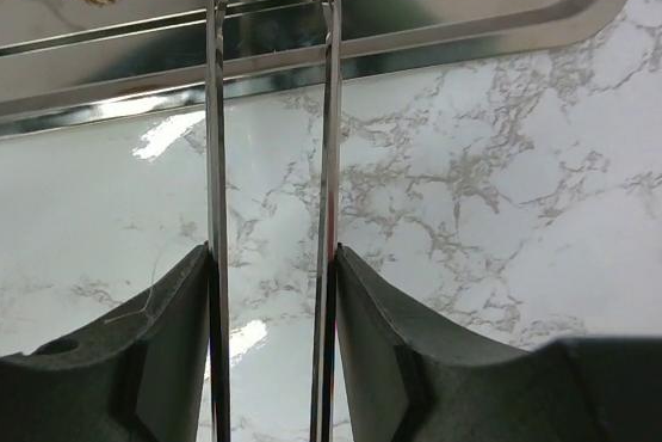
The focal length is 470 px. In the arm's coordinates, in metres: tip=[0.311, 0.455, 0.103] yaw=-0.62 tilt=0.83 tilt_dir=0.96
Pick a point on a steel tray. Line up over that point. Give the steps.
Steel tray: pixel (6, 55)
Spot straight below the gripper: (275, 229)
Offset right in the picture ~ -0.132 m
Offset up in the picture ~ 0.087 m
Picture right, in the arm's axes = (cos(yaw), sin(yaw)) = (cos(-0.62), sin(-0.62)) = (0.814, -0.581)
Picture up, in the arm's axes = (-sin(yaw), cos(yaw)) = (0.581, 0.814)
Move = offset right * picture right + offset up * picture up = -0.132 * (0.814, -0.581) + 0.087 * (0.581, 0.814) = (-0.057, 0.148) m
New position = tip + move = (0.311, 0.455) + (-0.057, 0.148) = (0.254, 0.603) m
Distance to move = sqrt((-0.057)**2 + 0.148**2) = 0.159 m
Lined up to begin with (within 0.02 m)? 0.159 >= 0.02, so no
